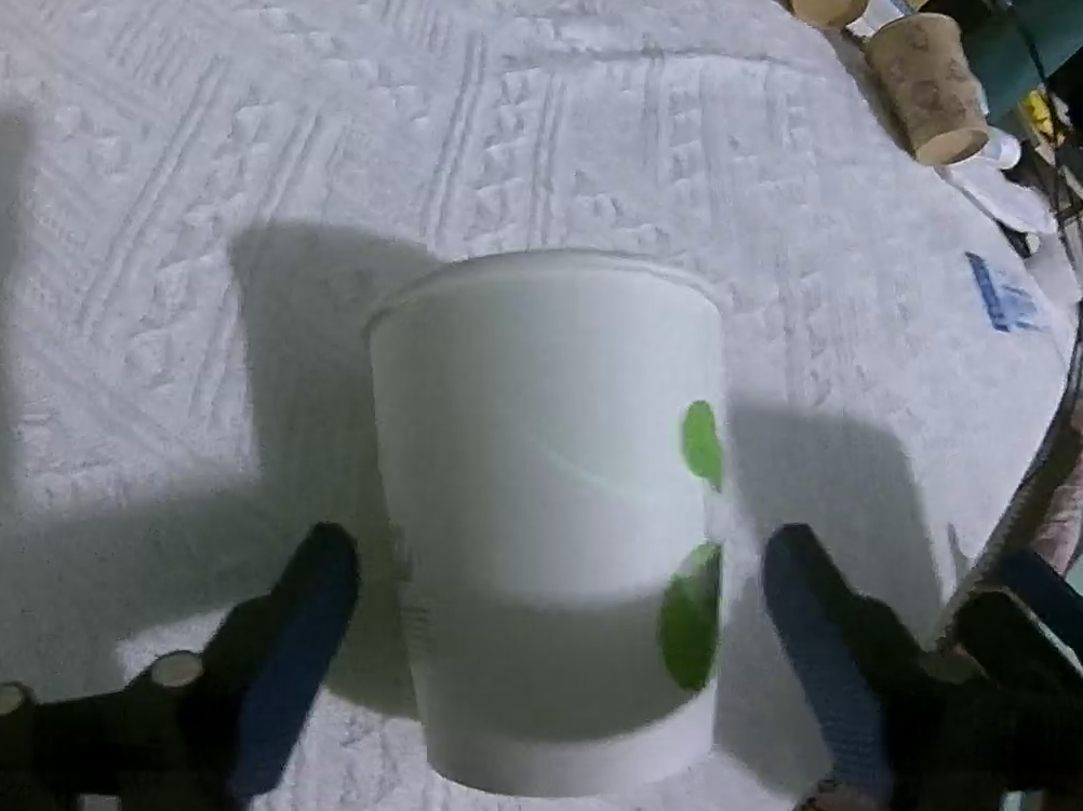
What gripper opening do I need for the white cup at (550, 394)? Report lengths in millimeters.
That'd be about 52 mm.
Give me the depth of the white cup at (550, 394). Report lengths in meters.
Maybe 0.095 m.
